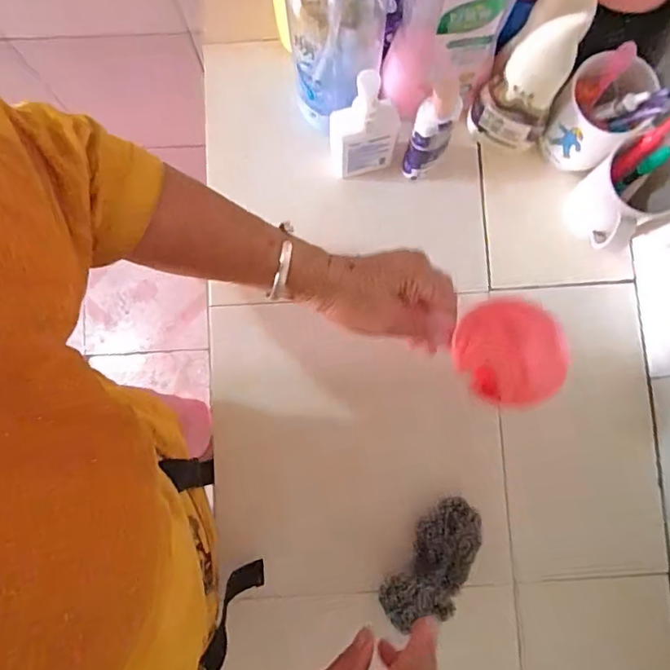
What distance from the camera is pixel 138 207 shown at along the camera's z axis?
0.325 m

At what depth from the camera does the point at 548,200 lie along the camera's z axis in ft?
1.852

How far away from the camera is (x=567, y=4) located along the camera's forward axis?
42.0cm

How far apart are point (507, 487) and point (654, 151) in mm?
338

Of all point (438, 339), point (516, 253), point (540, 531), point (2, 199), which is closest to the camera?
point (2, 199)

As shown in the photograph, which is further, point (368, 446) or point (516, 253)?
point (516, 253)

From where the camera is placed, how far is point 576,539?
0.537m

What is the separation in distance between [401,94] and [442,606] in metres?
0.511

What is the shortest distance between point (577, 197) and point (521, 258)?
0.289 feet

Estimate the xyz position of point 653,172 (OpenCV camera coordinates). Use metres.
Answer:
(0.297, -0.152, 0.493)

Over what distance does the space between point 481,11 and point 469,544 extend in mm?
461

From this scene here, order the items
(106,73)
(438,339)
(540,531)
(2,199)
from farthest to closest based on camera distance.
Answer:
(106,73)
(540,531)
(438,339)
(2,199)

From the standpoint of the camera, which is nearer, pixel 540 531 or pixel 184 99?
pixel 540 531

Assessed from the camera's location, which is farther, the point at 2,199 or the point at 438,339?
the point at 438,339

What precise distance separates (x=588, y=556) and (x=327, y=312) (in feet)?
1.262

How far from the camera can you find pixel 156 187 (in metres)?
0.330

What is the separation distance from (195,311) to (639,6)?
1.086 m

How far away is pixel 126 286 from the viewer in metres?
1.307

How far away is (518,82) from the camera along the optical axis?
472 millimetres

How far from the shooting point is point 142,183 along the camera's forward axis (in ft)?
1.060

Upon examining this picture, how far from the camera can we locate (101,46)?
2.465 feet

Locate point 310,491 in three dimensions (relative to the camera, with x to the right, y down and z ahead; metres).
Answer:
(-0.026, 0.162, 0.548)

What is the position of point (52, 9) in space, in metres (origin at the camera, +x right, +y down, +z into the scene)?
(-0.376, -0.434, 0.704)
